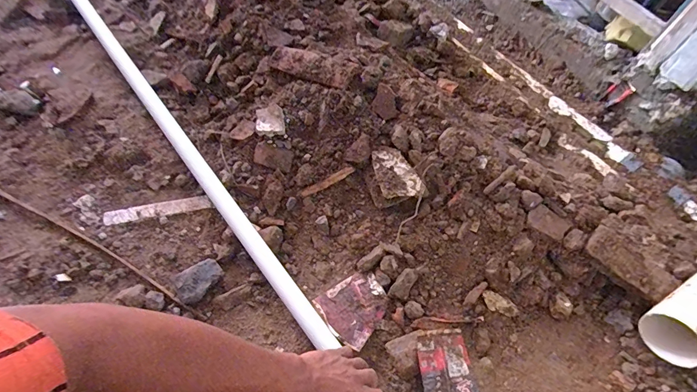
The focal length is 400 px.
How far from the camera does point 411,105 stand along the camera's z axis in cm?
73.4

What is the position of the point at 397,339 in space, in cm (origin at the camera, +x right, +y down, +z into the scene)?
(7.7, 22.6, 60.9)

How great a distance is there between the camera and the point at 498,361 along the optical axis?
2.020ft

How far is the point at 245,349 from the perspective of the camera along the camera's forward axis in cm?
37.1

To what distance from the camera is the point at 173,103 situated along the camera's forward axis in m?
0.828

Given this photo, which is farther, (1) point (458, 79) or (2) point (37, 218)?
(1) point (458, 79)

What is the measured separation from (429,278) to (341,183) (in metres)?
0.226

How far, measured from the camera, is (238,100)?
0.821 metres

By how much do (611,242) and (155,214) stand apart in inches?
31.56

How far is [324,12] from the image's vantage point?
2.934 feet

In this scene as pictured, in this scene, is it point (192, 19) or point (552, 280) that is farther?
point (192, 19)

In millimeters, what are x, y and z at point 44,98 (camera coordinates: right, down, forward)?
(-597, -189, 786)

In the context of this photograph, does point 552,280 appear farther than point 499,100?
No

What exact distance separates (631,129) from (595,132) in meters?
0.090

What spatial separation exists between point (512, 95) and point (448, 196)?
1.894 feet

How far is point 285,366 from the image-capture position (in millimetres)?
422

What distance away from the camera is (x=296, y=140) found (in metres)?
0.738

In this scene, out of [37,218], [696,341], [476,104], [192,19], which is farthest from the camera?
[476,104]

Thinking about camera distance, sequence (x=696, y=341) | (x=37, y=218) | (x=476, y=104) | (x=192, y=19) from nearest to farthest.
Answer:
1. (x=696, y=341)
2. (x=37, y=218)
3. (x=192, y=19)
4. (x=476, y=104)

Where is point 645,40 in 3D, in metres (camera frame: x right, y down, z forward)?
(0.767, -0.398, 1.040)

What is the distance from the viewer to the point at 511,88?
1130 mm

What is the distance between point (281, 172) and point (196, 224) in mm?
176

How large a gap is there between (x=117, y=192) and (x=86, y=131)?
0.163 m
